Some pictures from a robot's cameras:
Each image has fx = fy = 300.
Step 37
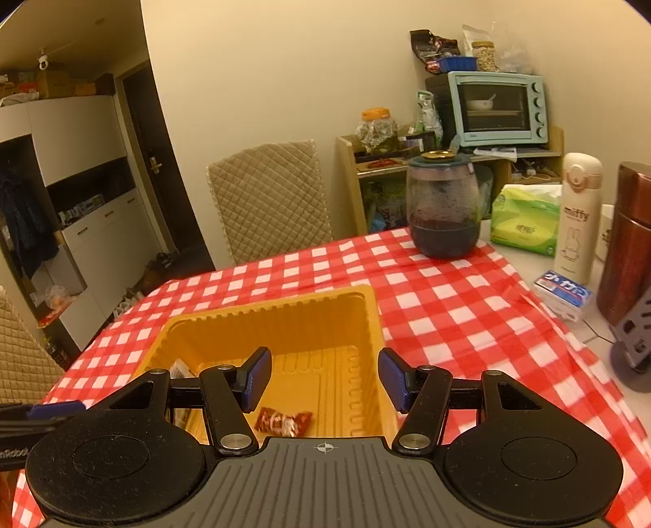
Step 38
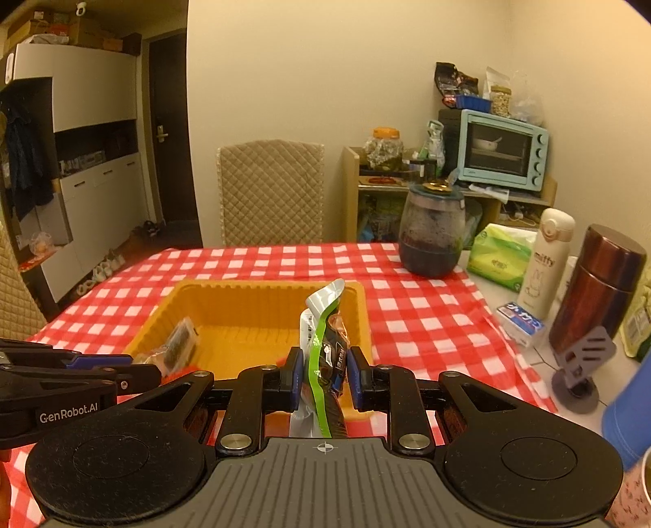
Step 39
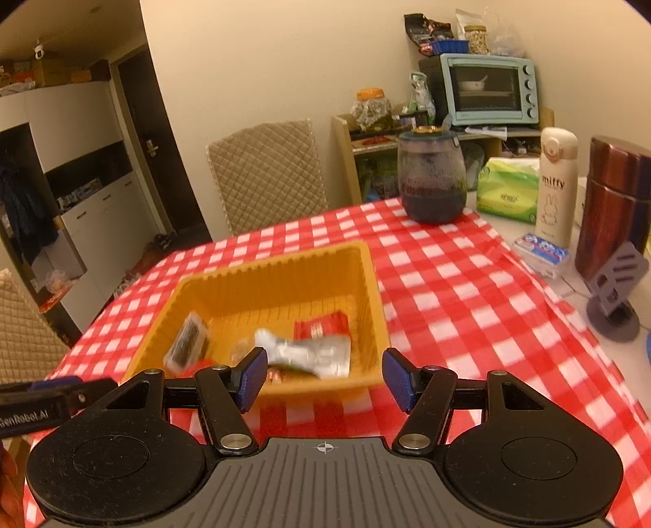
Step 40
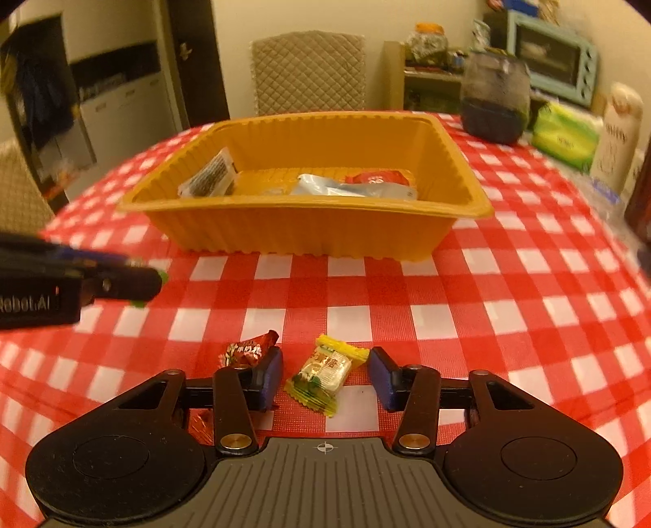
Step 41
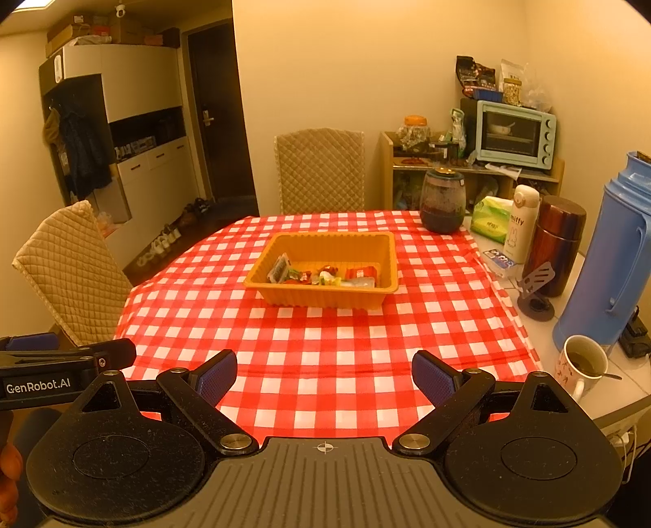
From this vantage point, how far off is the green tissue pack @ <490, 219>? Approximately 28.9 in.
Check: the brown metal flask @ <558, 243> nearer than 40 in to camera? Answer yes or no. Yes.
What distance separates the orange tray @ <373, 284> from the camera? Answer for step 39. Approximately 12.0 in.
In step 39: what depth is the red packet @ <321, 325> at Approximately 13.0 in.
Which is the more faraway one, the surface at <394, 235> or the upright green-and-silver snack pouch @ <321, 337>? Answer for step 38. The surface at <394, 235>.
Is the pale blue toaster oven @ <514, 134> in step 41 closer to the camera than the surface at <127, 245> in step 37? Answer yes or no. Yes.
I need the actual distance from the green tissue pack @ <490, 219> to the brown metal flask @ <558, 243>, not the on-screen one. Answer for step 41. Approximately 10.9 in.
